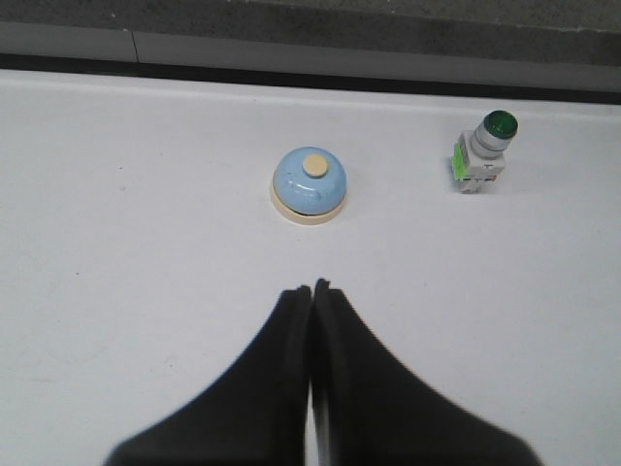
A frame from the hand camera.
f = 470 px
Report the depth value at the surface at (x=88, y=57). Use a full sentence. The camera sees the surface at (x=88, y=57) at a depth of 420mm.
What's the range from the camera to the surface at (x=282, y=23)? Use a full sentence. Along the camera's viewing axis, the surface at (x=282, y=23) is 377mm out.
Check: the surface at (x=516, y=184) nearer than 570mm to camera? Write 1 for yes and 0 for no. 1
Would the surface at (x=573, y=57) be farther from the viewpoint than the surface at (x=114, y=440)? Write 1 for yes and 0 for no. 1
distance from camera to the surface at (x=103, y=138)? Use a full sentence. The depth of the surface at (x=103, y=138) is 394mm.
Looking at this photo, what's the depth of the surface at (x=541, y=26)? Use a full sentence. From the viewpoint of this photo, the surface at (x=541, y=26) is 394mm away.
